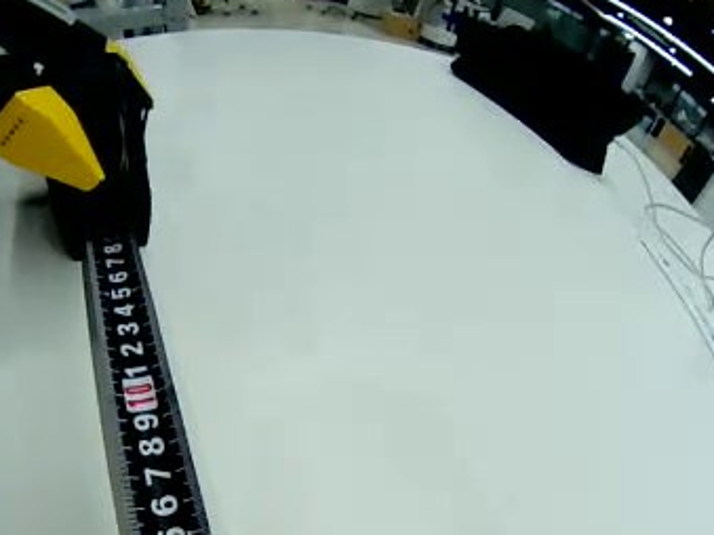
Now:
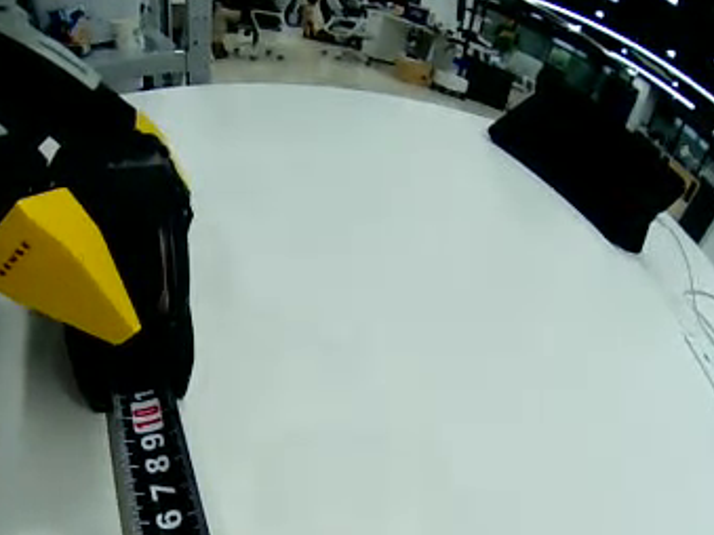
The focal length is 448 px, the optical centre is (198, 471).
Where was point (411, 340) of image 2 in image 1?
[352, 213]
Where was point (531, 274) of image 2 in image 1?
[480, 178]
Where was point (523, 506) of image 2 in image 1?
[460, 341]
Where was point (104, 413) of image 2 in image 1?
[80, 262]
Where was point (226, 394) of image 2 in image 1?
[184, 248]
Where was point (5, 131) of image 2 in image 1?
[6, 52]
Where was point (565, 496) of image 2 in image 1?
[505, 340]
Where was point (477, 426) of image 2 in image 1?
[412, 276]
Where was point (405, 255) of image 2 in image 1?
[353, 156]
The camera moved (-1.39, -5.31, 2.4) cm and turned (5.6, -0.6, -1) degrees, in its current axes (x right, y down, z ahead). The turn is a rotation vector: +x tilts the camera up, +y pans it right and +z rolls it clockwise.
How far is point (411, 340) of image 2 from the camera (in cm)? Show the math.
Match in image 1: (352, 213)
Lens distortion: too large to triangulate
Depth by eye: about 18.4 cm
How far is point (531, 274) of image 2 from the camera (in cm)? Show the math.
Match in image 1: (480, 178)
Lens distortion: too large to triangulate
Depth by eye: about 21.5 cm
